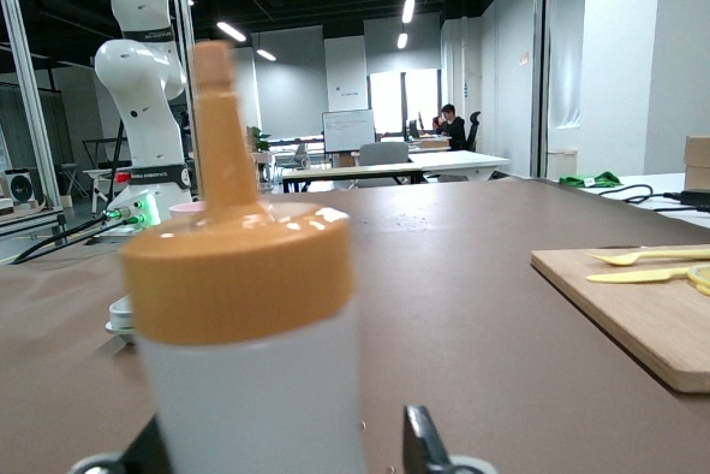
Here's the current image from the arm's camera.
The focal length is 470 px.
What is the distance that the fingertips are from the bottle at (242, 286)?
0.099 meters
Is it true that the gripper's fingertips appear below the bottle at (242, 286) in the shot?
yes
